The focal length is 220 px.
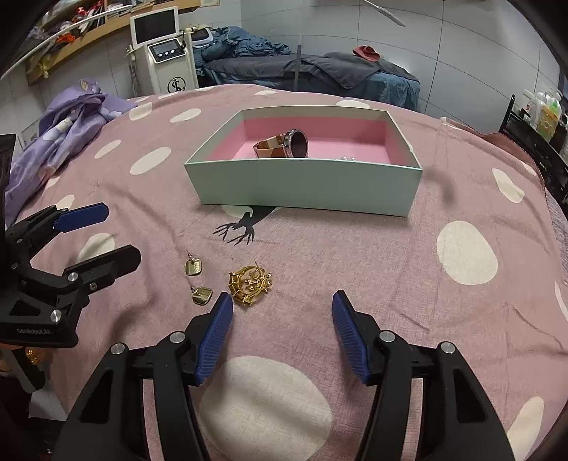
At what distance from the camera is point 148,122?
386mm

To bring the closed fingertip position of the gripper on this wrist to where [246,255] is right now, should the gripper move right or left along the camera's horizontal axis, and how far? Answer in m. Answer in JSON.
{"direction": "left", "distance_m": 0.028}

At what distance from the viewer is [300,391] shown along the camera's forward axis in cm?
8.9

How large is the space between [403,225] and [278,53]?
6.112 ft

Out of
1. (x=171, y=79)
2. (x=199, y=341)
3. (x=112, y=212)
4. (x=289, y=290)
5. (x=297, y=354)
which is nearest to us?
(x=199, y=341)

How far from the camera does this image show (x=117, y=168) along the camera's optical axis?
0.27 m

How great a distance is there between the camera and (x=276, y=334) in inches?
4.56

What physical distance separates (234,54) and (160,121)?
64.51 inches

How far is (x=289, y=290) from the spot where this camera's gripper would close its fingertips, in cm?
0.8

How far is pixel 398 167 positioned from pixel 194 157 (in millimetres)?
175

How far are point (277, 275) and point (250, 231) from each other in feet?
0.16

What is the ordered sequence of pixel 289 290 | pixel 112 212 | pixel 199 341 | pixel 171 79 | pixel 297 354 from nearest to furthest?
pixel 199 341, pixel 297 354, pixel 289 290, pixel 112 212, pixel 171 79

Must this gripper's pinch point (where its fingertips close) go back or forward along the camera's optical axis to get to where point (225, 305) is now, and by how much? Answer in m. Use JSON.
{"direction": "back", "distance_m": 0.023}

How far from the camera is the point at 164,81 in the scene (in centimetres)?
97.1

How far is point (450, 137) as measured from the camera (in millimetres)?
257

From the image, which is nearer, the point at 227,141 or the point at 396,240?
the point at 396,240

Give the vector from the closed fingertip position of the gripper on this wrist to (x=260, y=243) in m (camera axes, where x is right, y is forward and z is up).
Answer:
(-0.019, 0.036, 0.033)

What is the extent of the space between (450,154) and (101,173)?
548 millimetres

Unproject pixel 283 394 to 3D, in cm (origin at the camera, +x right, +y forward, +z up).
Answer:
(0.0, 8.8, -7.7)

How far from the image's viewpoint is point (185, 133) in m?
0.31

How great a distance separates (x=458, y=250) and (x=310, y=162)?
5.53 inches

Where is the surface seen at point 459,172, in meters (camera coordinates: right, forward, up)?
(0.222, 0.200, 0.085)

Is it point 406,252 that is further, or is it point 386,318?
point 406,252

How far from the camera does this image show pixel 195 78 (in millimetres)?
1116

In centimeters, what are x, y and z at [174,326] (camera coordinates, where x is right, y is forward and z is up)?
(-7.2, 12.2, -5.7)

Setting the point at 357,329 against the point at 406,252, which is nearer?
the point at 357,329

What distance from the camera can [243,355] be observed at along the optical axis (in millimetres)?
107
